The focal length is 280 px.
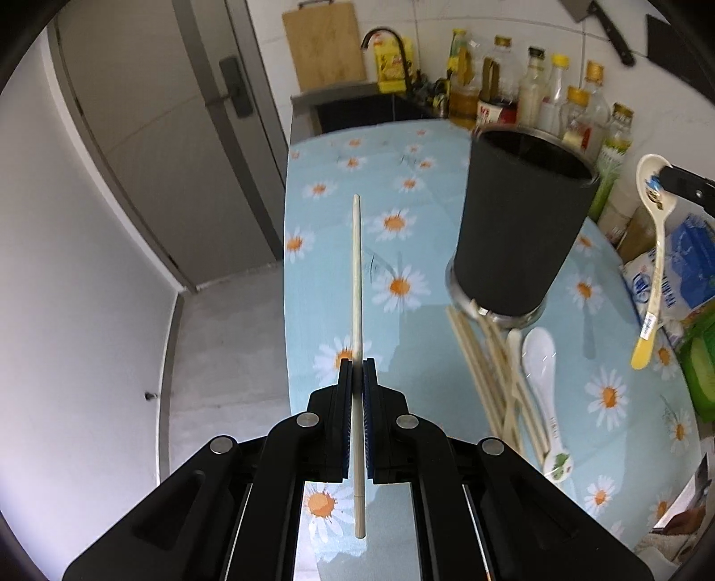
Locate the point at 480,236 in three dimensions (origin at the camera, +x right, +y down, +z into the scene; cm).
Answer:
(9.5, -5.0, 19.9)

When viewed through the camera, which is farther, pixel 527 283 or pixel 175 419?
pixel 175 419

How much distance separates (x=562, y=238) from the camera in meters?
0.152

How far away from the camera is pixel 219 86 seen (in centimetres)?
72.2

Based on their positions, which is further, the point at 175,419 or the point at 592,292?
the point at 175,419

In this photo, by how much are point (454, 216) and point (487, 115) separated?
0.306m

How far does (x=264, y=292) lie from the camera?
1486mm

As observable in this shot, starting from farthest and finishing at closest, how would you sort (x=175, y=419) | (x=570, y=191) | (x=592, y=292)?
(x=175, y=419) → (x=592, y=292) → (x=570, y=191)

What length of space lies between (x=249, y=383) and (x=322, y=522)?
3.745 ft

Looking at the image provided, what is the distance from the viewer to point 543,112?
0.325 meters

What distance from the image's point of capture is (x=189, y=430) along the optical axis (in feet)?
3.452

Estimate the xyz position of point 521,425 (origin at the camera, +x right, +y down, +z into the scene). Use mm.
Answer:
(139, 108, 189)

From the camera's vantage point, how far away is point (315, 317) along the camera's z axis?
0.284 metres

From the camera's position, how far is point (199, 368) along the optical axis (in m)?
1.253

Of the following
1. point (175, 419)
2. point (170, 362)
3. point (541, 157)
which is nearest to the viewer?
point (541, 157)

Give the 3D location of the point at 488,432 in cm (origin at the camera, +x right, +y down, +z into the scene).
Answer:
(10.7, 11.1, 19.3)

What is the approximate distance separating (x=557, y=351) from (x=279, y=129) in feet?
3.847

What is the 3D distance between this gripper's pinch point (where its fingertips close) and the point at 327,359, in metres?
0.129

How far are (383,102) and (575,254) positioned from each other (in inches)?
35.38

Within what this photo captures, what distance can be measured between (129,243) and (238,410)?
1056 millimetres

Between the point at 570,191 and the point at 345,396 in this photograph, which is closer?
the point at 345,396

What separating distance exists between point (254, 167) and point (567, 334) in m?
1.249

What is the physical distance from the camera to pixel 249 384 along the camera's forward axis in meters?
1.175

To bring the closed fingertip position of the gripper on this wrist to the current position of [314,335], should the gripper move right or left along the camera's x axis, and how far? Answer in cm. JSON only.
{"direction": "left", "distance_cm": 4.4}

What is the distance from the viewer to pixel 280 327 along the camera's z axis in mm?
1335

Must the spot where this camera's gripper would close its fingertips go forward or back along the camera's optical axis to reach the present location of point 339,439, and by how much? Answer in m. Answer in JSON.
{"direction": "back", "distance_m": 0.059}

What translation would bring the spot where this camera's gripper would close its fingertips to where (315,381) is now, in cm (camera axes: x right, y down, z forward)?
(-4.0, 4.1, 11.2)
